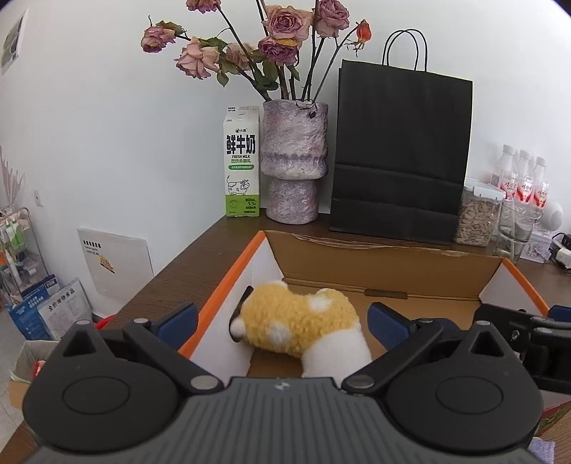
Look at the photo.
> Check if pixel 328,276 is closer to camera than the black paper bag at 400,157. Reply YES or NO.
YES.
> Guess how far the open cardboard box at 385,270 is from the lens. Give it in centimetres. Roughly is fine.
31
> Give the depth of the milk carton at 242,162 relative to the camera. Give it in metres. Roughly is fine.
0.52
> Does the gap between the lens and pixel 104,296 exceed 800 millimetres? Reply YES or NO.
YES.
